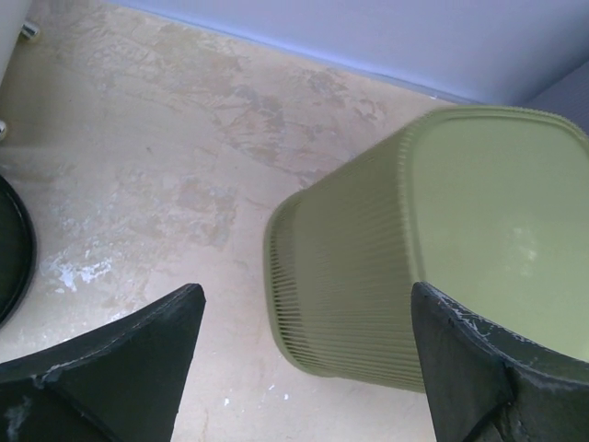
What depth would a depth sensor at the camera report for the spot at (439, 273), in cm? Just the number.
24.2
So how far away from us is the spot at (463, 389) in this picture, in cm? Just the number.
9.3
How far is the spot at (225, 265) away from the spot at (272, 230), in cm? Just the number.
7.2
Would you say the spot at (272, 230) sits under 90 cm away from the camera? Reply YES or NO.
YES.
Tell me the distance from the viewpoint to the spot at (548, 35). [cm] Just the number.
52.0
